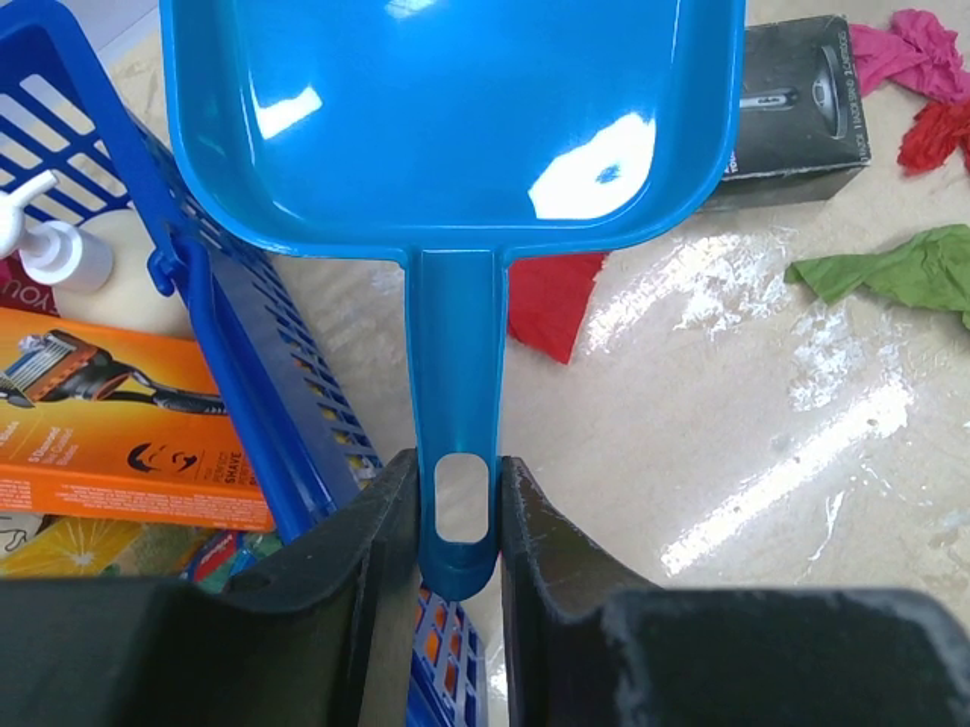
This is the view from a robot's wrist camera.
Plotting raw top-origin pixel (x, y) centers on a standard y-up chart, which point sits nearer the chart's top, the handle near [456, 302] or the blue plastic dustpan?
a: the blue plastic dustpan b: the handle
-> b: the handle
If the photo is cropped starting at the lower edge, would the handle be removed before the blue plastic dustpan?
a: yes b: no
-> a: yes
